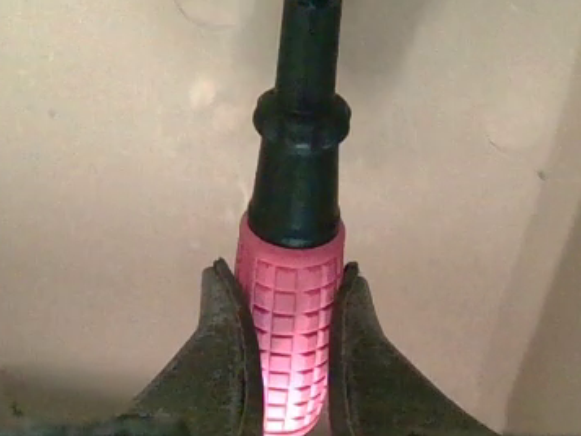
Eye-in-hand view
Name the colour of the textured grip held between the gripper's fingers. The textured grip is pinkish red.
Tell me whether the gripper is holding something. Yes, it is.
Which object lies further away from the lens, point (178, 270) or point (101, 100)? point (178, 270)
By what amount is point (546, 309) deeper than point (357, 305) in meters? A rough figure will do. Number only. 0.09
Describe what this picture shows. Two dark gripper fingers hold a pinkish-red grip with a grid texture, attached to a black shaft with a rounded collar, above a plain beige surface.
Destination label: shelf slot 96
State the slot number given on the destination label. The destination label gives slot 96.
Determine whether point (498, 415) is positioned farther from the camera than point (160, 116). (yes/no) Yes
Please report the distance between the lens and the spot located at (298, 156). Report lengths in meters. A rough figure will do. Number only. 0.12
